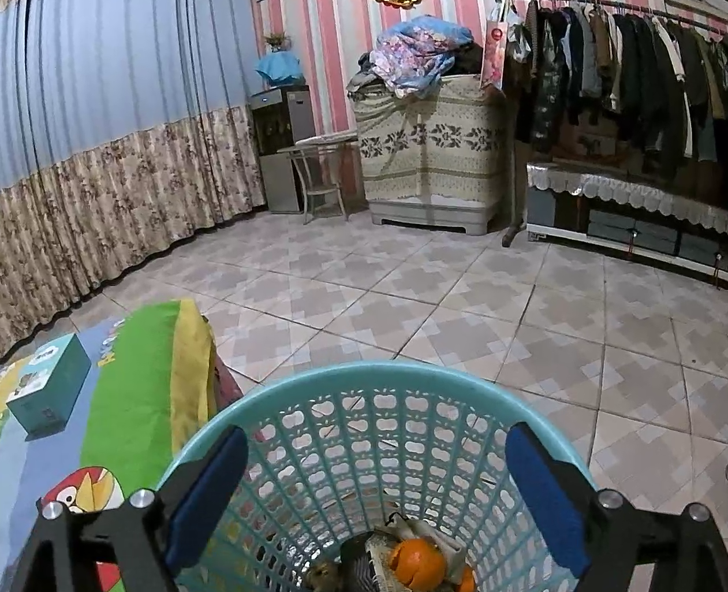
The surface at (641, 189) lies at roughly 1.3 m from the camera.
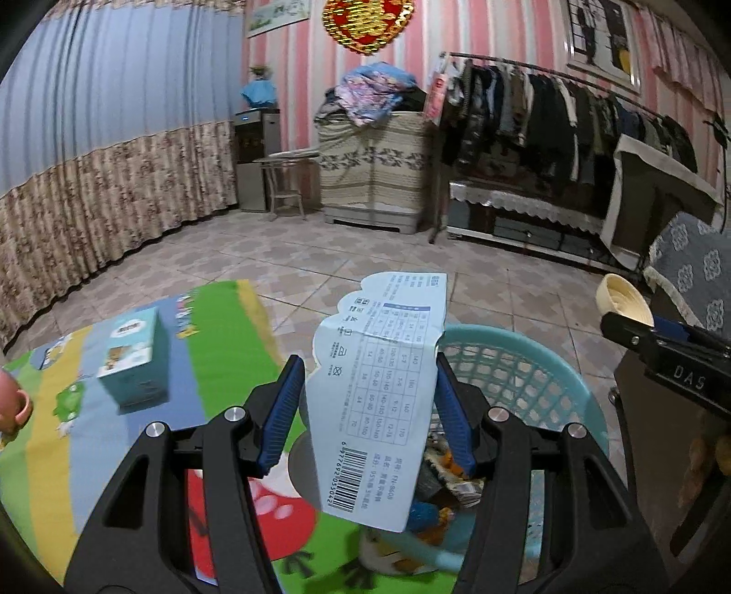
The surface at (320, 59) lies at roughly 1.9 m from the camera.
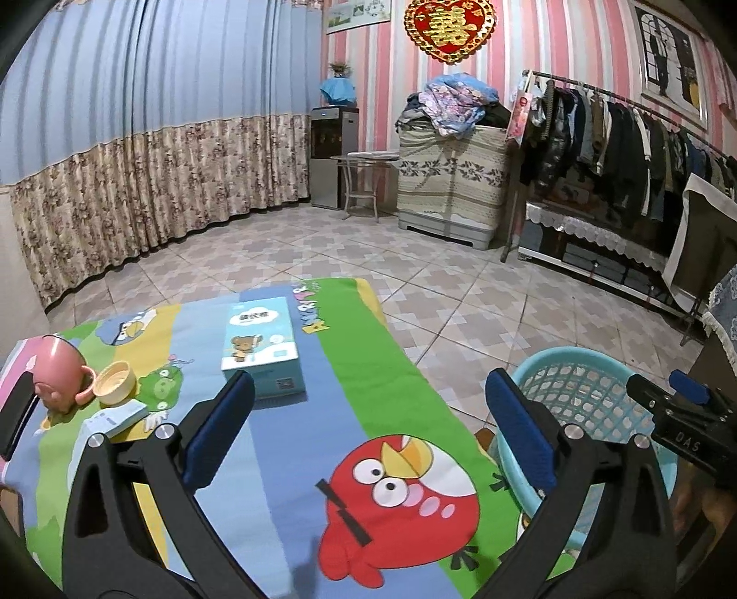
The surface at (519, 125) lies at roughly 1.3 m from the camera.
